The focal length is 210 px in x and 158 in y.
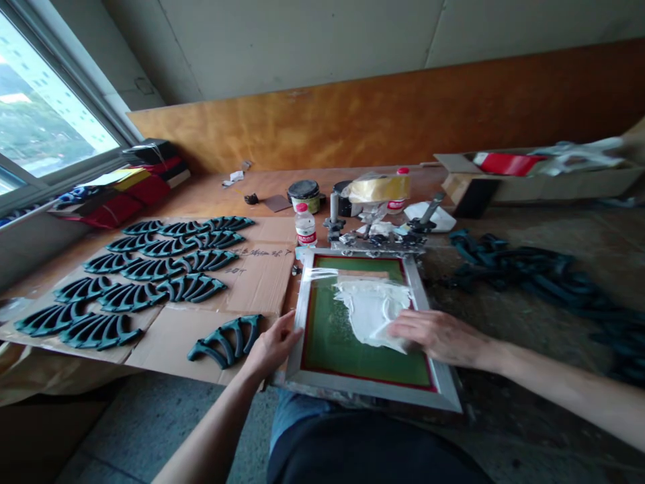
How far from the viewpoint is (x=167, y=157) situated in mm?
1100

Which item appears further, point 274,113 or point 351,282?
point 274,113

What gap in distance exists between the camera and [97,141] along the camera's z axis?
1193 mm

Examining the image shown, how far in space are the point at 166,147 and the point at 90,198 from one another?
0.611 metres

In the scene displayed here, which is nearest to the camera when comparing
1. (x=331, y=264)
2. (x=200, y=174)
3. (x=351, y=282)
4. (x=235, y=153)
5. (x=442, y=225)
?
(x=351, y=282)

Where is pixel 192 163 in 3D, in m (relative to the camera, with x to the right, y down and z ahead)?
(-0.880, -0.706, 1.239)

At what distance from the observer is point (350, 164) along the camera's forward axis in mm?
1246

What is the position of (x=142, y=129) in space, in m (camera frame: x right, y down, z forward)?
(-1.082, -0.901, 1.033)

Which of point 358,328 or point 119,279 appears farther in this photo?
point 119,279

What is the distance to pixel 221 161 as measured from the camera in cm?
122.2

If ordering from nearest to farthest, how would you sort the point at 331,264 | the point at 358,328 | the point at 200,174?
the point at 358,328 → the point at 331,264 → the point at 200,174

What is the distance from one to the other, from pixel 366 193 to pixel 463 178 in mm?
684

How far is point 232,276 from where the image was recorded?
2.044 feet

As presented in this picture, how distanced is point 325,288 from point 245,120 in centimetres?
118.8

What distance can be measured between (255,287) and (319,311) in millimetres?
239

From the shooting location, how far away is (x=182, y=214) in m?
0.923

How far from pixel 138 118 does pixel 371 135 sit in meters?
1.319

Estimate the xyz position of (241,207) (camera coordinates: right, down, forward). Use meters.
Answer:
(-0.402, -0.227, 0.961)

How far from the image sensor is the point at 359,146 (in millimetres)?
1139

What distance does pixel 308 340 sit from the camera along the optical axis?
0.413m

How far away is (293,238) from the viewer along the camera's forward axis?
0.763 metres

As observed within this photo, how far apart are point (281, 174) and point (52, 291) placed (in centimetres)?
125.1

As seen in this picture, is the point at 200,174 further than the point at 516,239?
Yes
